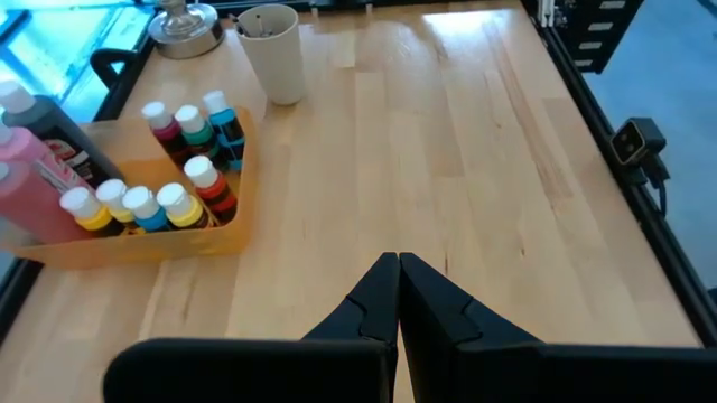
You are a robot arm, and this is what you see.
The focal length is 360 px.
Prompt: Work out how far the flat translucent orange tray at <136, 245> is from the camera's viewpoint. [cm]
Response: 38.4 centimetres from the camera.

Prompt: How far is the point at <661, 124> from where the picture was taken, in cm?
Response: 163.4 centimetres, roughly.

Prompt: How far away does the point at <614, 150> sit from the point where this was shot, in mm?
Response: 468 millimetres, roughly.

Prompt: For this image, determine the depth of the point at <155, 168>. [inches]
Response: I'd estimate 20.1 inches.

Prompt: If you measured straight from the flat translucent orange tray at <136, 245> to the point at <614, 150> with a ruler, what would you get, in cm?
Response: Approximately 58.8 centimetres.

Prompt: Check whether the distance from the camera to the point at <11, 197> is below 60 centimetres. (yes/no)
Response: yes

